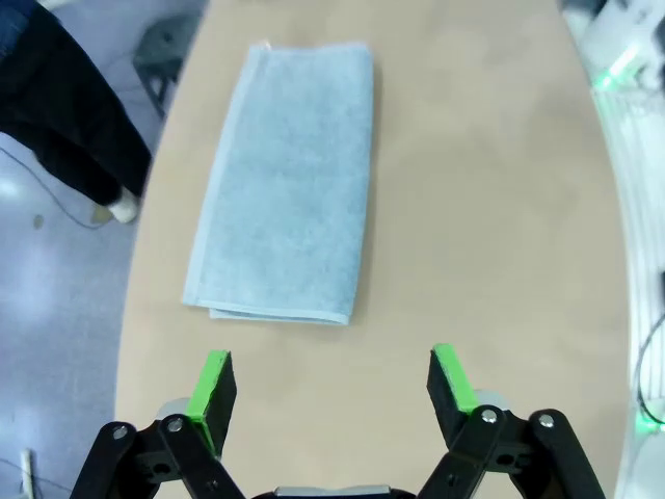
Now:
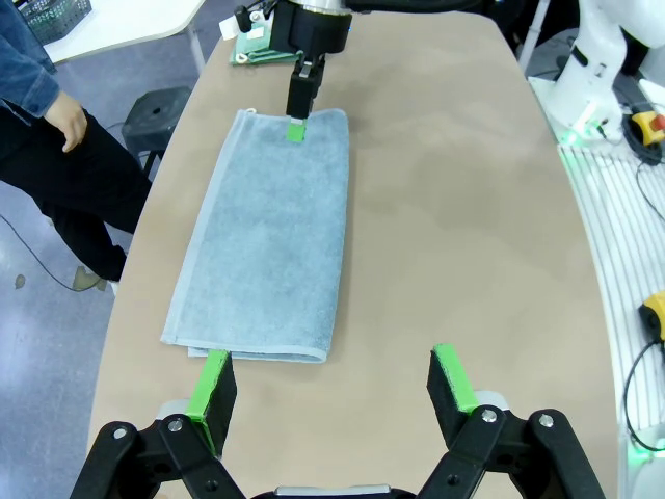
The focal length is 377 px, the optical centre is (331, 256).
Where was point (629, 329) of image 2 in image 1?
[651, 292]
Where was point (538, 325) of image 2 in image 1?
[563, 293]
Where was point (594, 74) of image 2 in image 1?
[634, 21]
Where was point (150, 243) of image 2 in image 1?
[163, 199]
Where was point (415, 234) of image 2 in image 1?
[442, 188]
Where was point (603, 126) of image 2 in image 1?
[639, 73]
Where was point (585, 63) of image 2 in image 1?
[625, 7]
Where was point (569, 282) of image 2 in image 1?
[598, 248]
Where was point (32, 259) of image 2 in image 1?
[48, 198]
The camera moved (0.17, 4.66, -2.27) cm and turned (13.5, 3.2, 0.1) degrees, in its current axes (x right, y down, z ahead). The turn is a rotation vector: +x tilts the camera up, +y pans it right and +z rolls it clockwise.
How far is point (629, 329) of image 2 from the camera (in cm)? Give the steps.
In image 1: (651, 292)
Lens distortion: too large to triangulate
Depth by eye ≈ 50.2 cm
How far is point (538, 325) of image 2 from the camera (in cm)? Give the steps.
In image 1: (563, 293)
Lens distortion: too large to triangulate
Depth by eye ≈ 37.5 cm
